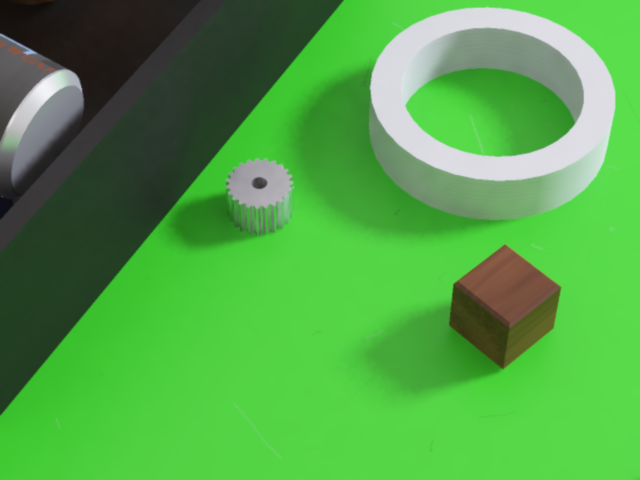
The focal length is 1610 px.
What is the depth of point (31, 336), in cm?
59.0
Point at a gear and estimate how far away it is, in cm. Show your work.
Pixel: (259, 196)
Endpoints: (257, 158), (261, 232)
Size in pixels = sqrt((261 - 257)^2 + (232 - 158)^2) = 74 px
Physical size: about 3.0 cm
Distance from the camera = focal length * physical size / size in pixels = 1610 * 3.0 / 74 = 65.3 cm
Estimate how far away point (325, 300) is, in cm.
62.7
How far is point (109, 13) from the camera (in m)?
0.73
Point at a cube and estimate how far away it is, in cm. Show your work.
Pixel: (504, 306)
Endpoints: (472, 344), (534, 267)
Size in pixels = sqrt((534 - 472)^2 + (344 - 267)^2) = 99 px
Physical size: about 3.8 cm
Distance from the camera = focal length * physical size / size in pixels = 1610 * 3.8 / 99 = 61.8 cm
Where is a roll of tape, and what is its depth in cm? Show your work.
Pixel: (488, 176)
Endpoints: (370, 109), (612, 118)
Size in pixels = sqrt((612 - 370)^2 + (118 - 109)^2) = 242 px
Physical size: about 9.9 cm
Distance from the camera = focal length * physical size / size in pixels = 1610 * 9.9 / 242 = 65.9 cm
